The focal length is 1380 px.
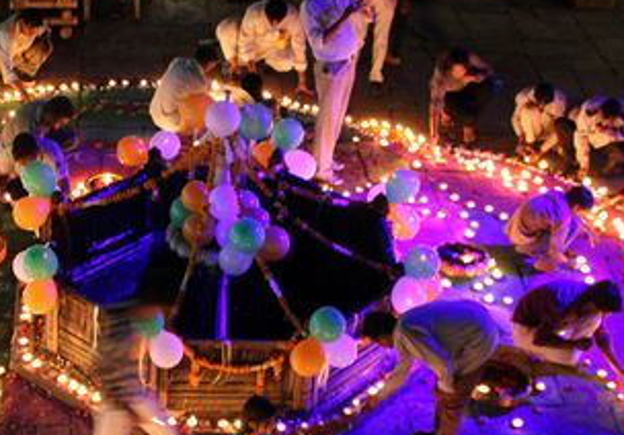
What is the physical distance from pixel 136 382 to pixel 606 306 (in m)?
2.91

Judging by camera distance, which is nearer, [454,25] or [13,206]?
[13,206]

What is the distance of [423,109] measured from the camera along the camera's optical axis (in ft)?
39.4

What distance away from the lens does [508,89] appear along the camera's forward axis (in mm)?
12510

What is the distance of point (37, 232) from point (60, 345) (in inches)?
33.5

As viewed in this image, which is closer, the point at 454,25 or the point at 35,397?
the point at 35,397

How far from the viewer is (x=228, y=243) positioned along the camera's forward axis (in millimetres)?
7749

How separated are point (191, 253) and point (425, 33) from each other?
604 cm

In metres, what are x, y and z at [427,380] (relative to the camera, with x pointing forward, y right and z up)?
(8.77, 0.73, -1.03)

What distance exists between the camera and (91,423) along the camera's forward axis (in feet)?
26.6

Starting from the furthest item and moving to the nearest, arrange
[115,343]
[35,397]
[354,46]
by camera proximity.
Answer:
[354,46] → [35,397] → [115,343]

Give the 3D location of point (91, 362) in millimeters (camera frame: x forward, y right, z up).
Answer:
(8228, -1326, -869)

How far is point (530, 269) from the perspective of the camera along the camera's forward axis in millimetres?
9984

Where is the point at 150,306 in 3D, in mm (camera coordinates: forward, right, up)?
(6962, -816, -451)

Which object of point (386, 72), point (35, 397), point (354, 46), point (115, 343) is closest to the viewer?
point (115, 343)

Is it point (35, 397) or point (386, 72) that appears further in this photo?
point (386, 72)

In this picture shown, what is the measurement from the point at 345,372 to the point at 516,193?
303cm

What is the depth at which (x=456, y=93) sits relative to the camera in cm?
1143

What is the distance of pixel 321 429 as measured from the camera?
8.20 metres

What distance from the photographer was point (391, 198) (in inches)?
345

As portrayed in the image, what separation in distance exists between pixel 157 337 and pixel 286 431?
129 centimetres

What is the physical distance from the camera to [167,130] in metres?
9.29

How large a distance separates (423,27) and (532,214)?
13.7 ft
